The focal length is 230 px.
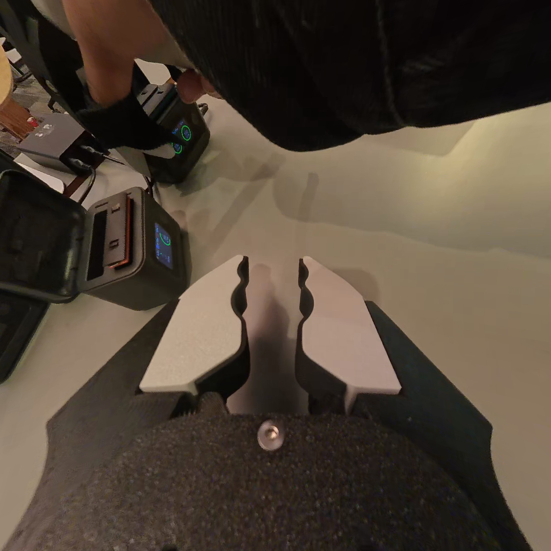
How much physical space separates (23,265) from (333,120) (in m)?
0.175

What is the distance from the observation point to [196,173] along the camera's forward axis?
23.5 cm

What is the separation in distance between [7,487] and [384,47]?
0.955 feet

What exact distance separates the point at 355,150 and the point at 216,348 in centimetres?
20.3

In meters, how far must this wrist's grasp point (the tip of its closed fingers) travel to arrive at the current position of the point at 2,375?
0.230

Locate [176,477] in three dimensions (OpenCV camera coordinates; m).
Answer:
(-0.018, 0.038, 0.043)

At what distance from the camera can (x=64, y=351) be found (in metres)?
0.184

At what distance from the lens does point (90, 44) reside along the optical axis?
0.335 feet

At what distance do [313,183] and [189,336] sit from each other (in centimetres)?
16.6

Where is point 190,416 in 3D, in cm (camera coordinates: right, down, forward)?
(-1.9, 3.1, 5.2)

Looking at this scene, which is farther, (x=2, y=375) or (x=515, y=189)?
(x=2, y=375)

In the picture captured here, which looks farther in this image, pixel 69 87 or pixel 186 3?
pixel 69 87

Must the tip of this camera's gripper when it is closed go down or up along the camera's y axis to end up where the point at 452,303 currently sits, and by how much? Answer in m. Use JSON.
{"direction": "down", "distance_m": 0.026}

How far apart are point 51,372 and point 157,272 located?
0.414 feet

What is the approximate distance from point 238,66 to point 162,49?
3.85 inches

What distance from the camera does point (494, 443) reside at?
10.8 centimetres

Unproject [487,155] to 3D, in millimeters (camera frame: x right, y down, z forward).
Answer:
(155, -88, 169)

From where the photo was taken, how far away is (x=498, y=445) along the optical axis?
10.8cm

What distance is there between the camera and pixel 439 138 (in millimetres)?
184

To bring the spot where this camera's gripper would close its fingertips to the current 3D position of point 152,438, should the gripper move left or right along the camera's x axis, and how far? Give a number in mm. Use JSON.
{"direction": "left", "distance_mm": 25}

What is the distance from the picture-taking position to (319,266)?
0.116 m

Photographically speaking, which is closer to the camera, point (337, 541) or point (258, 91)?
point (337, 541)

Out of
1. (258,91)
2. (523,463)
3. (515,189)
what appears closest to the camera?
(258,91)

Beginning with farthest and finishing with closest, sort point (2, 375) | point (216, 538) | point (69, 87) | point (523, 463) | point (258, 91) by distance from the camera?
point (2, 375), point (69, 87), point (523, 463), point (258, 91), point (216, 538)

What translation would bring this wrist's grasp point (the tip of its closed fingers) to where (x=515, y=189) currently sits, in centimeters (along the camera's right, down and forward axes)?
(16.1, -4.8, 1.1)

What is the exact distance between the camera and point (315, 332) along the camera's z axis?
79 millimetres

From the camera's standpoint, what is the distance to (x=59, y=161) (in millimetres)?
262
